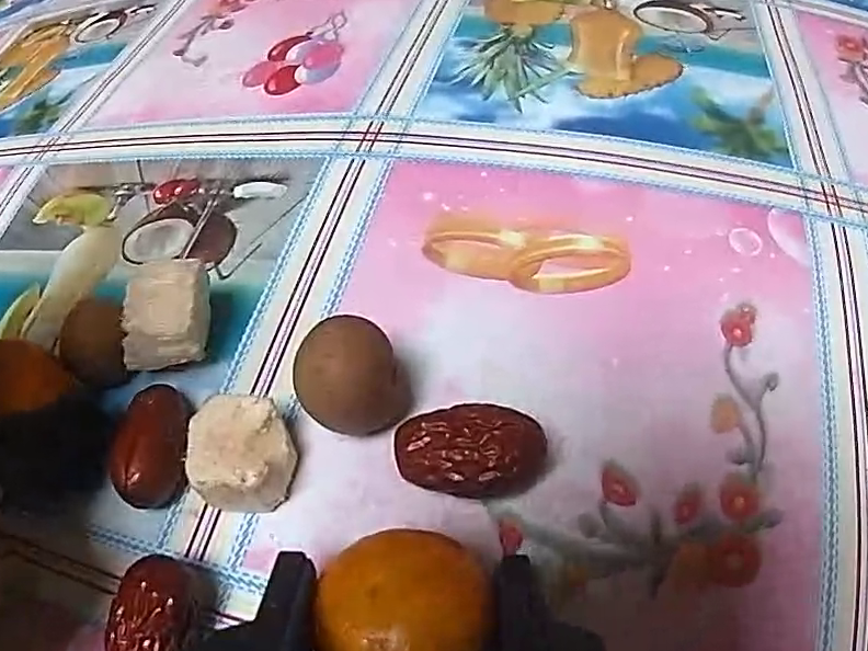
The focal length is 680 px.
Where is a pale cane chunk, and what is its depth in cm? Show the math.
Location: (237, 442)
Opposite edges: (237, 509), (247, 396)
Span in pixels = √((247 - 237)² + (509 - 396)²) = 113 px
Physical span ≈ 2.5 cm
Depth = focal length × physical span / span in pixels = 680 × 2.5 / 113 = 15.0 cm
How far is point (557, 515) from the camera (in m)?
0.14
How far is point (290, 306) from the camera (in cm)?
17.4
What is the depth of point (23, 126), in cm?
25.9
